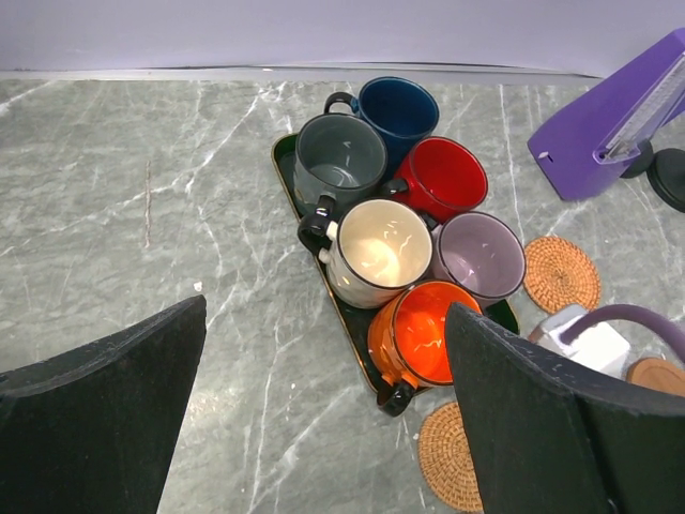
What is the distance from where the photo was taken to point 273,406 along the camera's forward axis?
38.5 centimetres

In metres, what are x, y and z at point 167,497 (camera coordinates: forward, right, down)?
(0.340, -0.142, 0.195)

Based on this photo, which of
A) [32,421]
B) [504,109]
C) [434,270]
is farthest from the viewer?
[504,109]

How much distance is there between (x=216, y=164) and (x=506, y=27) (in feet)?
1.486

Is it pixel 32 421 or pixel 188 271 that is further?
pixel 188 271

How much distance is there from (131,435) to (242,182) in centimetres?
40.0

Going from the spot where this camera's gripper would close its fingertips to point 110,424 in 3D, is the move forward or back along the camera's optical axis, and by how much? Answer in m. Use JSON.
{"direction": "back", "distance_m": 0.060}

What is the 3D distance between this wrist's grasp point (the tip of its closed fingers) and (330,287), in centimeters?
28.2

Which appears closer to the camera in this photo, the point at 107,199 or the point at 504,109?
the point at 107,199

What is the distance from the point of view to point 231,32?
20.07 inches

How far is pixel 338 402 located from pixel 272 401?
0.062 m

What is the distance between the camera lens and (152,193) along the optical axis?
0.444 m

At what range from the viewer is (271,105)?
524 millimetres

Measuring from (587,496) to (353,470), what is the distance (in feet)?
1.139

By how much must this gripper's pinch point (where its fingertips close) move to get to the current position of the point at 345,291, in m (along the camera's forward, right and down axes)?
(0.249, 0.010, 0.013)

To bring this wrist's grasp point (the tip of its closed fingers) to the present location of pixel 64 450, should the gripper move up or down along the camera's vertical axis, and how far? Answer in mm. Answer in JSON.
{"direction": "down", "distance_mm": 17}

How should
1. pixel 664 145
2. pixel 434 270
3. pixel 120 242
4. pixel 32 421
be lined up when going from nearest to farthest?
pixel 32 421, pixel 434 270, pixel 120 242, pixel 664 145

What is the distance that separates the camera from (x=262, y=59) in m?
0.558

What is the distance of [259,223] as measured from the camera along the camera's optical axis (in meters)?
0.456

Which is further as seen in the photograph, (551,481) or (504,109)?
(504,109)

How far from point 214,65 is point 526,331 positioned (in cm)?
50.9

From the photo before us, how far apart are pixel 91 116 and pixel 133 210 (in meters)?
0.132

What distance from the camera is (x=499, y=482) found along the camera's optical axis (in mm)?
97

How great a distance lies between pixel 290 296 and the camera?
0.430 m

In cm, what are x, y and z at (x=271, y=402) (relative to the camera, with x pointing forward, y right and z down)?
(38.6, -6.4, 13.1)

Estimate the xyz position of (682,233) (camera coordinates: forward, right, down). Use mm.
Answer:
(580, 478, -36)

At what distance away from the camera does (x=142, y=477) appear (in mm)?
104
